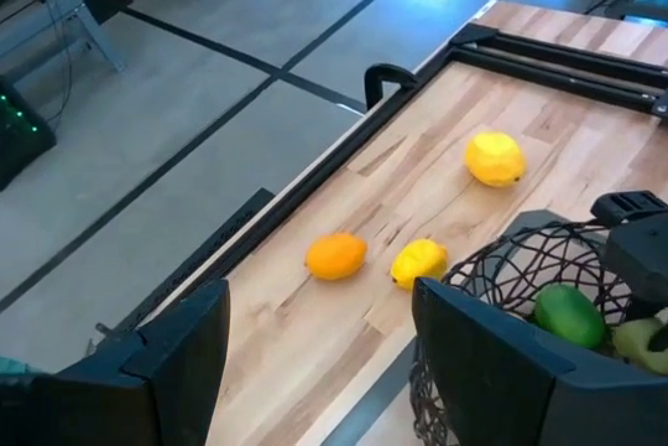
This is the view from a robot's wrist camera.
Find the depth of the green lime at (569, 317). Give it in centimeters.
About 37.8 centimeters.
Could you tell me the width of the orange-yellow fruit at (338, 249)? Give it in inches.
About 2.9 inches.
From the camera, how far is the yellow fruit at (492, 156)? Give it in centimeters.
About 50.8 centimeters.
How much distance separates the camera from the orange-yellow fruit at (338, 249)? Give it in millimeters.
About 498 millimeters.
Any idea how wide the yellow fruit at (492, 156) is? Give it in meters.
About 0.078 meters.
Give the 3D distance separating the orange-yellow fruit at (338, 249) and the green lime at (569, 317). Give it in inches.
About 9.6 inches.
